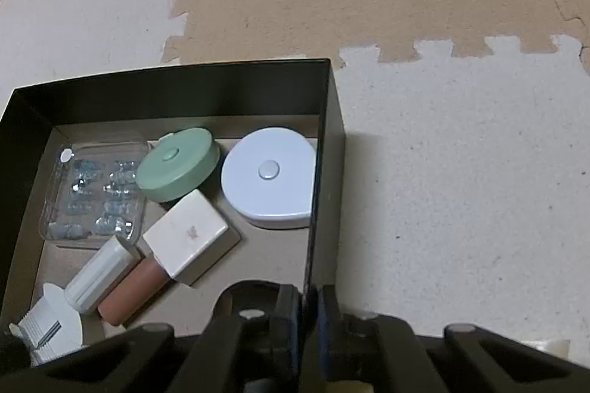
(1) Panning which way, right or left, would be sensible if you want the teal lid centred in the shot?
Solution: left
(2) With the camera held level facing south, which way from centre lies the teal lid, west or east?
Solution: east
